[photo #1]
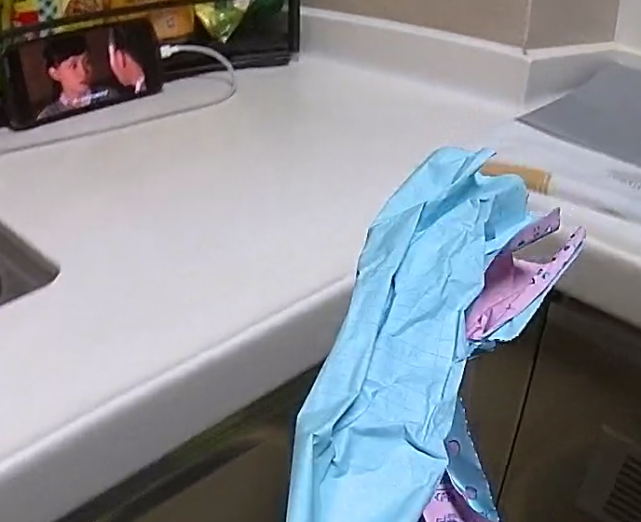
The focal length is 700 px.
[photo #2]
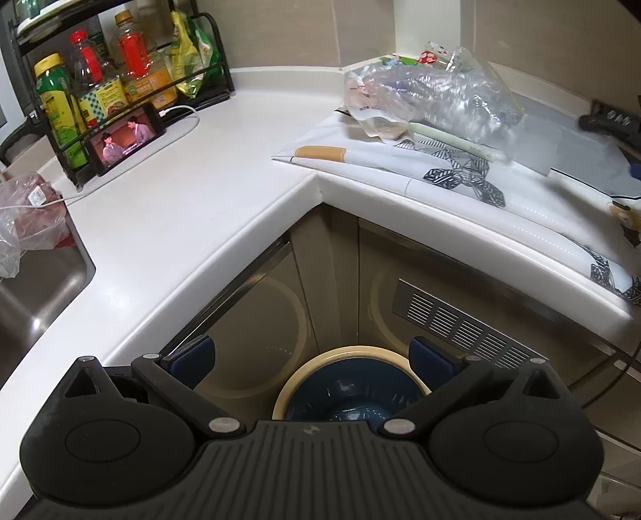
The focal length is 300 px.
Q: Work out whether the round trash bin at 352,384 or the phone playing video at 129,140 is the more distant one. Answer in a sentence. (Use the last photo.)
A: Looking at the round trash bin at 352,384 and the phone playing video at 129,140, the one further back is the round trash bin.
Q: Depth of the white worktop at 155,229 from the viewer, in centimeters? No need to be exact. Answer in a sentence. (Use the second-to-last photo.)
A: The camera depth at the white worktop at 155,229 is 40 centimetres.
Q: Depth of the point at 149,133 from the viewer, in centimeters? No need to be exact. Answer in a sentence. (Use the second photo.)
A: Along the camera's viewing axis, the point at 149,133 is 47 centimetres out.
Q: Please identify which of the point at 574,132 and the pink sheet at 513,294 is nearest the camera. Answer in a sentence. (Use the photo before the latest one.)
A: Between the point at 574,132 and the pink sheet at 513,294, the one more in the foreground is the pink sheet at 513,294.
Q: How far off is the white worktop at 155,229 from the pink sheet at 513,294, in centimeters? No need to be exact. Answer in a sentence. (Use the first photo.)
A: The 3D distance between the pink sheet at 513,294 and the white worktop at 155,229 comes to 28 centimetres.
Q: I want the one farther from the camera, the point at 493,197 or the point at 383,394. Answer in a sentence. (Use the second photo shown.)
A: Seen from the camera, of the point at 493,197 and the point at 383,394 the further one is the point at 383,394.
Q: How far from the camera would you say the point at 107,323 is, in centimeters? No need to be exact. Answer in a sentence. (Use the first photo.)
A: The distance between the lens and the point at 107,323 is 31 centimetres.
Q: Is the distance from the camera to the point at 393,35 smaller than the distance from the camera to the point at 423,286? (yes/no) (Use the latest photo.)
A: No.
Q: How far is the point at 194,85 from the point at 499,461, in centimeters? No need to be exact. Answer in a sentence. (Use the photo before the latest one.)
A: The point at 194,85 and the point at 499,461 are 48 centimetres apart.
